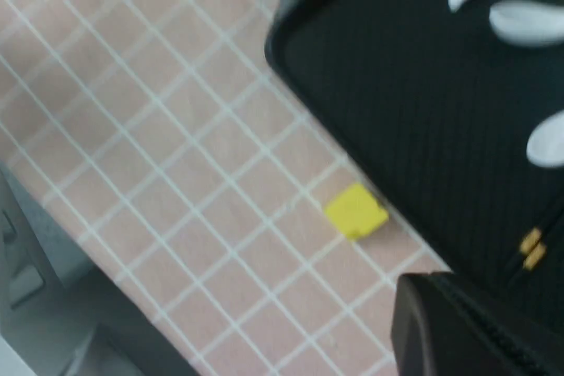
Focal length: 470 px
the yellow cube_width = 3.6 cm
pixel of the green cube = No green cube in view
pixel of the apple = Apple not visible
